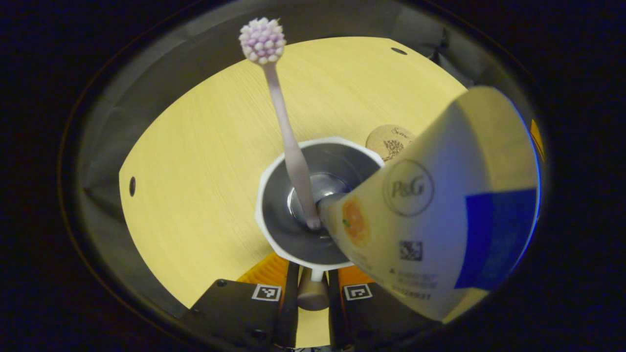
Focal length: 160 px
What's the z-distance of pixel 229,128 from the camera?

Looks like 23.0 centimeters.

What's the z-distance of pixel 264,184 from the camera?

Looks like 9.1 centimeters.

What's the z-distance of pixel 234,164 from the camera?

Looks like 21.6 centimeters.

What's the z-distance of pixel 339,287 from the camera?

Looks like 7.0 centimeters.

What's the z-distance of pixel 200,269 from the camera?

Looks like 18.2 centimeters.

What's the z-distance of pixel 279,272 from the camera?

Looks like 8.8 centimeters.

